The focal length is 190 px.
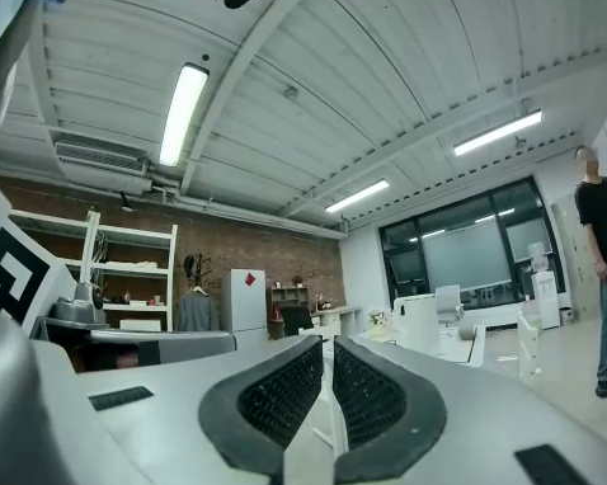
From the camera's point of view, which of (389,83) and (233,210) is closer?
(389,83)

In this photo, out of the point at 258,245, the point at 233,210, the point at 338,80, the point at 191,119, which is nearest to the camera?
the point at 338,80

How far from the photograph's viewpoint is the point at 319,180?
3092mm

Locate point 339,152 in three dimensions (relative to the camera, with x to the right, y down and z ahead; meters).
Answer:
(0.472, -1.215, 2.423)

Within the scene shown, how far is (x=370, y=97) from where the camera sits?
1.581 metres

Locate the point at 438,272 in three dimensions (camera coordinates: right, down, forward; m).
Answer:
(2.766, 0.628, 3.365)

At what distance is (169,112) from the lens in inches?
48.05

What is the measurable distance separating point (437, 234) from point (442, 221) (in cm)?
29.6

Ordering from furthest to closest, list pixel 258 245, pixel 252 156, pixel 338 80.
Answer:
pixel 258 245 > pixel 252 156 > pixel 338 80

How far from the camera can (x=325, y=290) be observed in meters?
4.349

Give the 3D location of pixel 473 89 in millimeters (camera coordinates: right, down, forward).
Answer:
(1725, -1630, 1219)

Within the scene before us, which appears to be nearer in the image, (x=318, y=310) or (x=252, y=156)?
(x=252, y=156)

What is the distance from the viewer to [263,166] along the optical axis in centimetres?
267.7

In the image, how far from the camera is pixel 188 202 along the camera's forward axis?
266.4cm

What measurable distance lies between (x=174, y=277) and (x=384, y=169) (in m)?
3.597

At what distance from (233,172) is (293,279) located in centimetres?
232.7

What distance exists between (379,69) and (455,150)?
4.246 feet

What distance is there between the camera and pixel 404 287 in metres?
3.925

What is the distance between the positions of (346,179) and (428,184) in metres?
1.882

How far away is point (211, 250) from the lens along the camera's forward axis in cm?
304.8

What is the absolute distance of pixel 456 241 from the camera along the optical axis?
3.161m

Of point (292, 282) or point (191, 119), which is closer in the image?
point (191, 119)

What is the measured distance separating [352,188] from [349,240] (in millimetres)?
1867
